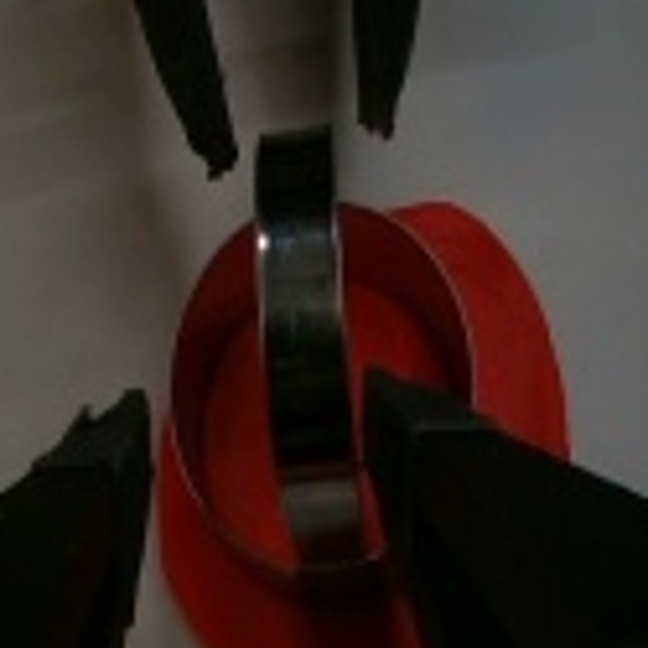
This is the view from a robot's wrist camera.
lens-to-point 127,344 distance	18.3 cm.
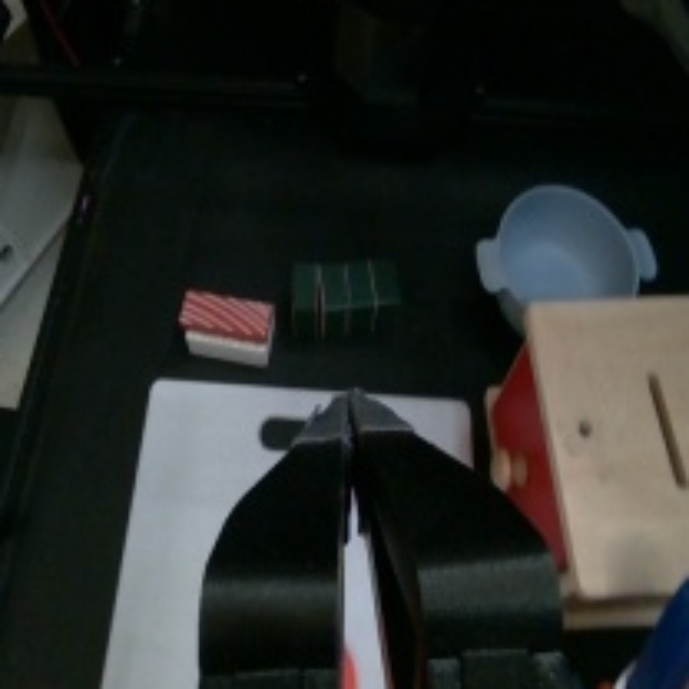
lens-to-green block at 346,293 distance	44.5 cm.
